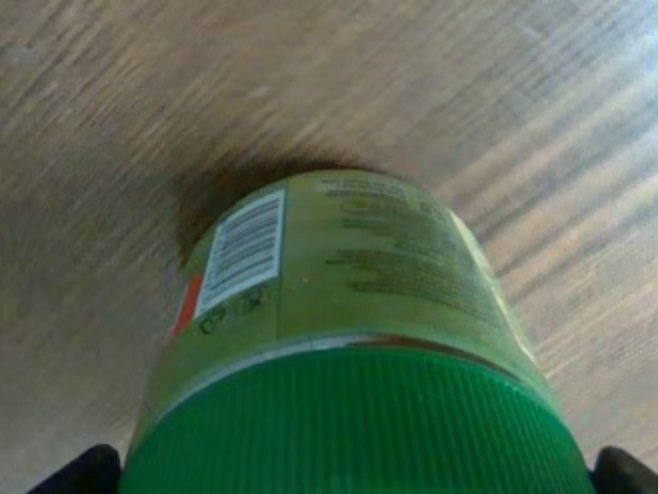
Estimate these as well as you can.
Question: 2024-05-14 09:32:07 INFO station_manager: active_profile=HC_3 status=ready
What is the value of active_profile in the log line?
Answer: The active_profile value is HC_3.

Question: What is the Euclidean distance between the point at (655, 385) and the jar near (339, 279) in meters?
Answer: 0.115

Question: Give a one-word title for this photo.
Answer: Jar

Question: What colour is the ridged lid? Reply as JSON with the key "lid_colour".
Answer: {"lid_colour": "green"}

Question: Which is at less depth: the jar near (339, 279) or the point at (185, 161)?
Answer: jar near (339, 279)

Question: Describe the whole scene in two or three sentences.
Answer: A labelled container with a ridged green lid is seen from close up against a brown, wood-grained surface. Its greenish label carries a barcode and blocks of small, blurry print. Dark tips show at the lower left and lower right edges, and pale light falls across the surface on the right.

